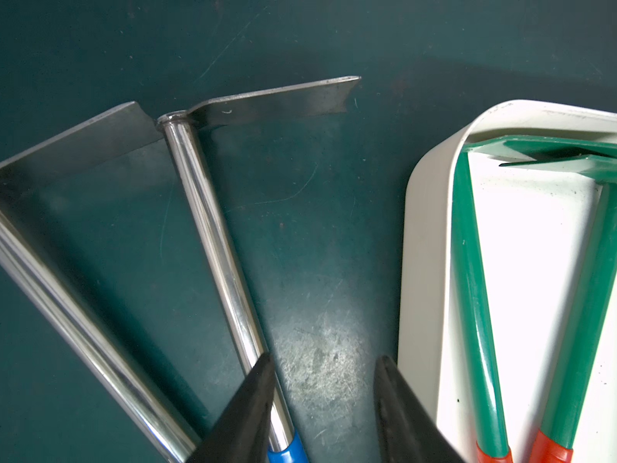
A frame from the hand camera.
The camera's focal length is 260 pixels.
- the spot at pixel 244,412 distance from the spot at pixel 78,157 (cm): 19.5
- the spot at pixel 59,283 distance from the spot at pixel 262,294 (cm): 13.0
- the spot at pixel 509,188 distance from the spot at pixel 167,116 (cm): 28.0
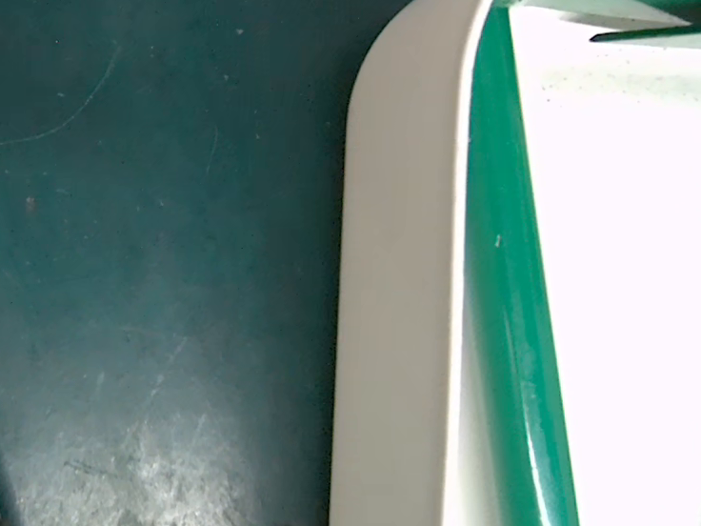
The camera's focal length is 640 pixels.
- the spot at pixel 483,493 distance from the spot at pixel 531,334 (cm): 6.6
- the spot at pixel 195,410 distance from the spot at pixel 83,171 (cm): 8.3
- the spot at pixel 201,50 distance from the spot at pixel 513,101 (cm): 9.4
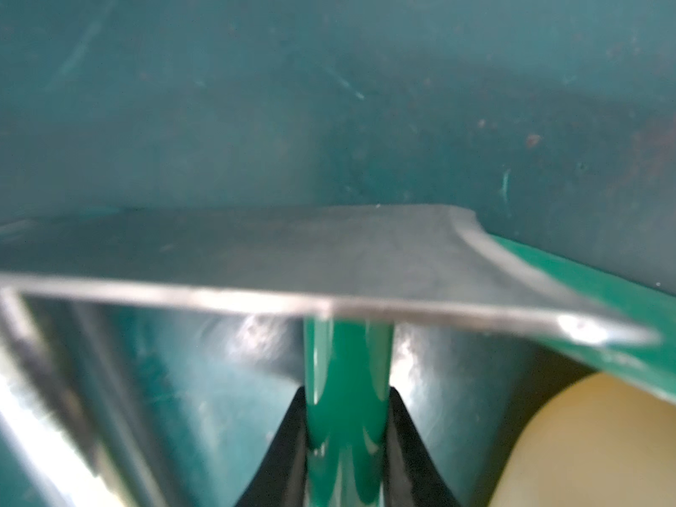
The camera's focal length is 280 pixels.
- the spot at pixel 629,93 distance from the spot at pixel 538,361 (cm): 7.8
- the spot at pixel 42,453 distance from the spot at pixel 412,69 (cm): 14.5
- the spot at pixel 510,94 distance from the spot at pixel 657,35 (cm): 3.7
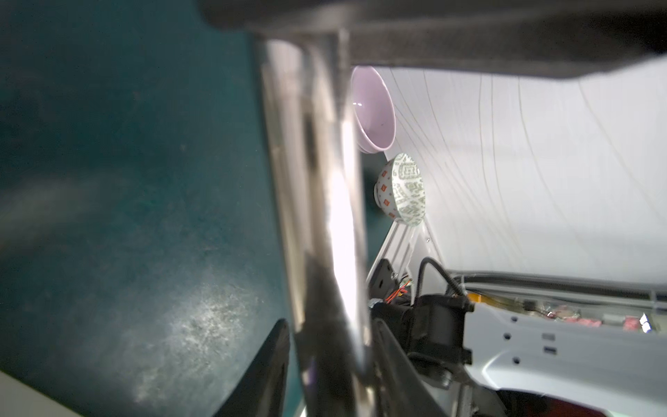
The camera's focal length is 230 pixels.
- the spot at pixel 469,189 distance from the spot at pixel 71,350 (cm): 55.8
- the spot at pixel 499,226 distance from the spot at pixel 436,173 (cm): 16.5
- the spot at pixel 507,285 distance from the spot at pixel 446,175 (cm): 28.3
